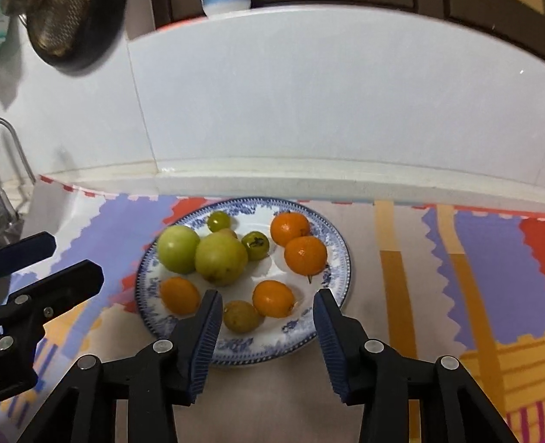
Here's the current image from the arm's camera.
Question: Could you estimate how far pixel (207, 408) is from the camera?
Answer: 15.8 centimetres.

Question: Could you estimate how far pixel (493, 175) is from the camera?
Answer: 26.9 centimetres.

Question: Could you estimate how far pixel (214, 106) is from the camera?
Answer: 30.0 centimetres.

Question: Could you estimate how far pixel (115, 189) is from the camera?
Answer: 39.6 centimetres.

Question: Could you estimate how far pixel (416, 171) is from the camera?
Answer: 29.8 centimetres.

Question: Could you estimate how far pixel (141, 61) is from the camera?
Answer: 26.9 centimetres.

